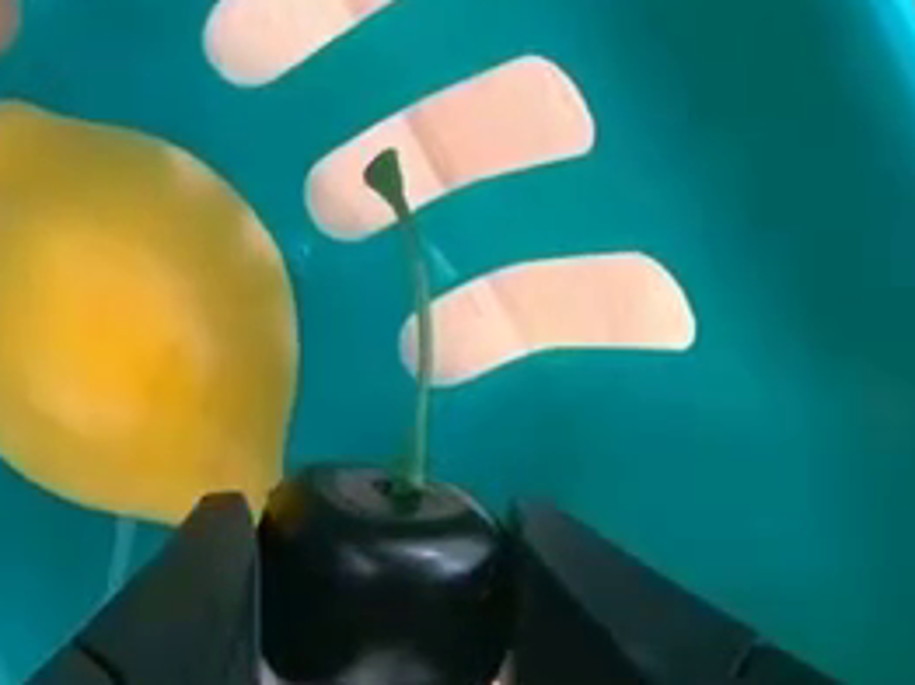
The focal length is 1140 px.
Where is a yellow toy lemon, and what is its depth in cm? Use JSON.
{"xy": [113, 358], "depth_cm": 16.0}
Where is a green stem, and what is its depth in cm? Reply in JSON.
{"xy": [417, 358], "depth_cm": 17.0}
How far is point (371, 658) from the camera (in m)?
0.10
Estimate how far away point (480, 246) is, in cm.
16.2
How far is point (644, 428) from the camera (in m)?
0.15
